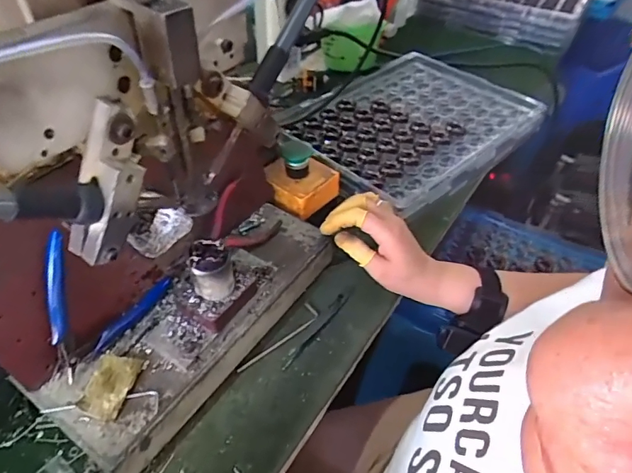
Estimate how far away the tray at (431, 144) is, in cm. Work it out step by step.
Edge pixels: (286, 131), (546, 108)
Real size ≈ 41.2 cm
Size in pixels = √((546 − 286)² + (131 − 108)²) = 261 px
Focal length ≈ 450 px
Depth = focal length × real size ÷ size in pixels = 450 × 41.2 ÷ 261 = 71.0 cm
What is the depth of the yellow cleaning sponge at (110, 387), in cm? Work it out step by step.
Edge pixels: (125, 356), (93, 419)
Real size ≈ 5.7 cm
Size in pixels = √((125 − 93)² + (419 − 356)²) = 71 px
Depth = focal length × real size ÷ size in pixels = 450 × 5.7 ÷ 71 = 36.1 cm
